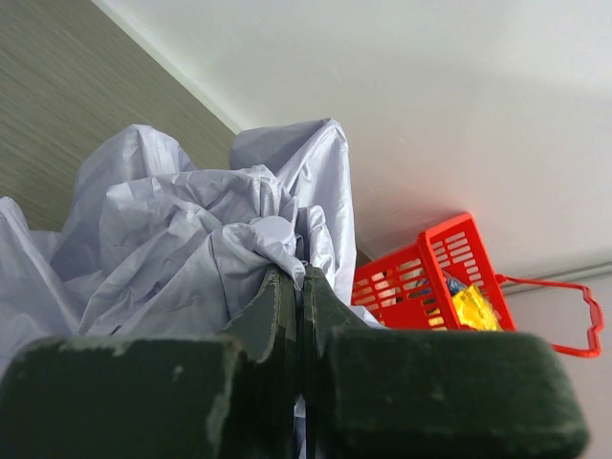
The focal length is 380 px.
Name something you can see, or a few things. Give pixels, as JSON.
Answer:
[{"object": "fabric", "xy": [173, 230]}]

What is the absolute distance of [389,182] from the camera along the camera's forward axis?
74.3cm

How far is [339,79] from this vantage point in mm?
595

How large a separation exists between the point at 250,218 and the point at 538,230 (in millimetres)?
797

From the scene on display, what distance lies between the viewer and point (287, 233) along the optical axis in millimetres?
166

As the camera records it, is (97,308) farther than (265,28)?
No

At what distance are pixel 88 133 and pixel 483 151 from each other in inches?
24.19

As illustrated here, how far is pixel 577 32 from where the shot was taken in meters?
0.500

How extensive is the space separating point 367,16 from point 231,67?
0.224 metres

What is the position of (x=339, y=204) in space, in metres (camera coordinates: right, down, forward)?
(0.022, -0.019, 0.255)

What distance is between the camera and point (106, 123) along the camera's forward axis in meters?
0.469

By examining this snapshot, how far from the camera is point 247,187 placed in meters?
0.191

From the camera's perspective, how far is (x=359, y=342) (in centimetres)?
3.4

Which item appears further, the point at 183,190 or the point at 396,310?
the point at 396,310

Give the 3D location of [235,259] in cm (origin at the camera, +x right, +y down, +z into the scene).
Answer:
(-3.0, 1.2, 15.7)

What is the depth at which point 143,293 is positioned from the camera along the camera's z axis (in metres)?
0.187

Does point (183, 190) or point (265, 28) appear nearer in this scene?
point (183, 190)

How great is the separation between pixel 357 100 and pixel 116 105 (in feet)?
1.186
